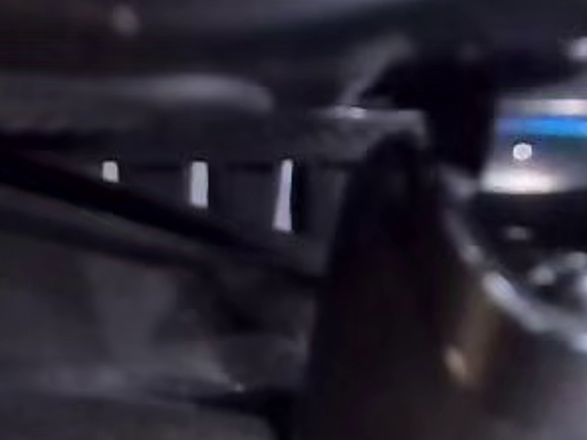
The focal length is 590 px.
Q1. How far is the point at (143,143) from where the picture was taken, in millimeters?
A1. That's 73 mm.

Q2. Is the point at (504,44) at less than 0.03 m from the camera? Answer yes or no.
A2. no

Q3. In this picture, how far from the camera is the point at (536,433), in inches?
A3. It's 1.9 in away.

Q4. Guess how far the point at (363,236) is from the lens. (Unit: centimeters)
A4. The point at (363,236) sits about 6.4 cm away.

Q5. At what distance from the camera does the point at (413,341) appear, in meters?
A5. That's 0.056 m.

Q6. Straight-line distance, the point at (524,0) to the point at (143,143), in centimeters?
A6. It comes to 4.3 cm.

